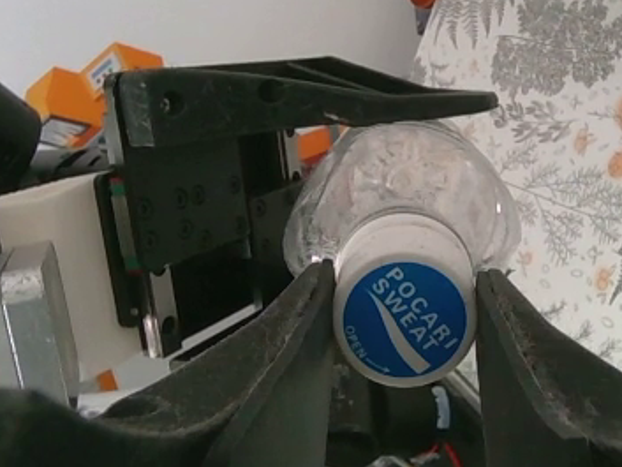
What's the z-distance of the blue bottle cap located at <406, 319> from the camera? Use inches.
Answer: Somewhere near 5.5 in.
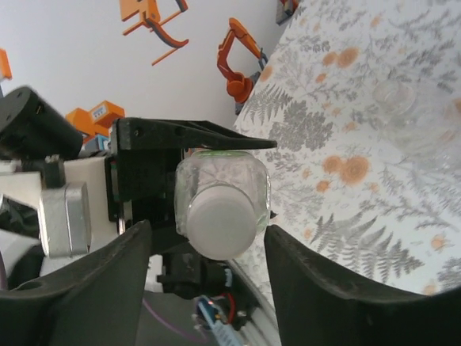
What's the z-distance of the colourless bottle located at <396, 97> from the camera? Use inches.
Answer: Somewhere near 11.5 in.
